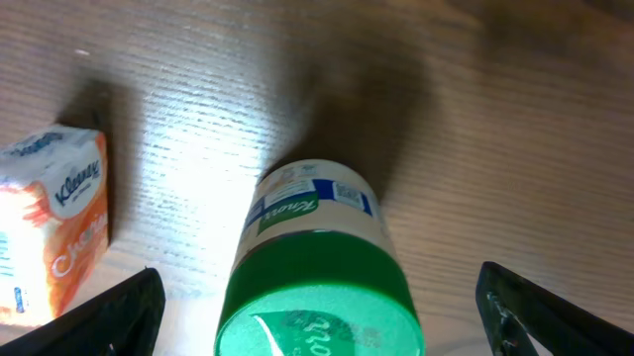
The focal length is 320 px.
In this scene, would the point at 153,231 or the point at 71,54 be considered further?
the point at 153,231

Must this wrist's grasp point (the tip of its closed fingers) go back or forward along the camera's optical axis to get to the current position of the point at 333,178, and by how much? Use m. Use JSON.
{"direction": "forward", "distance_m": 0.044}

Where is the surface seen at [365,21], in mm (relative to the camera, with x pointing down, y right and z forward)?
(-64, 21, 132)

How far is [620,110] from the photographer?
15.2cm

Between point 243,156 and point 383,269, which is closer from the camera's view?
point 383,269

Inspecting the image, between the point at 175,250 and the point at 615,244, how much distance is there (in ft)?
0.853

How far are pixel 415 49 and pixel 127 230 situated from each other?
0.175 m

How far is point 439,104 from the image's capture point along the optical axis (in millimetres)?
148

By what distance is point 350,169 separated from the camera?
0.157 m

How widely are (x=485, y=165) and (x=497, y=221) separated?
0.126 ft

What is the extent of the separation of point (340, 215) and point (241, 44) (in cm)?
8.2

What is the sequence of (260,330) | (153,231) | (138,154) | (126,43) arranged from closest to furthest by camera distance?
1. (260,330)
2. (126,43)
3. (138,154)
4. (153,231)

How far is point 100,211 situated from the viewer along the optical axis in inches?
6.04

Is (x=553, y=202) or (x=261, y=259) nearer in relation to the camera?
(x=261, y=259)

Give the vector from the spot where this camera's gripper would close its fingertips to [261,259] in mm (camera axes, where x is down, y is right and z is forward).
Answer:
(-9, -16, 6)

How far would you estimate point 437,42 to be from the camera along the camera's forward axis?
13.6 cm

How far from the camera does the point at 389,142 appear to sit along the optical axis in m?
0.157

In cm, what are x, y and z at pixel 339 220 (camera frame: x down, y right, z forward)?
(1.5, 0.9, 11.3)

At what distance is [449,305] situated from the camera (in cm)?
21.1

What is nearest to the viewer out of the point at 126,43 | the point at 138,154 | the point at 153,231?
the point at 126,43

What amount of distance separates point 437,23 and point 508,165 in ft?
0.270

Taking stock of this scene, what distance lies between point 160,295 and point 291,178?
6.7 centimetres

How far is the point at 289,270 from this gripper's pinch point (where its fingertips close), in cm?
1.1

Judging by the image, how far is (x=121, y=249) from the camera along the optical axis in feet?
0.603

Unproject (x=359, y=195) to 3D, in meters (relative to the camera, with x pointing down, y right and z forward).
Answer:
(0.008, 0.019, 0.135)

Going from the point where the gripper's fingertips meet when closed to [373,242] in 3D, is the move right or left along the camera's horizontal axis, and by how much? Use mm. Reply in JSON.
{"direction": "right", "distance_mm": 21}

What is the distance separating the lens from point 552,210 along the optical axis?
0.178m
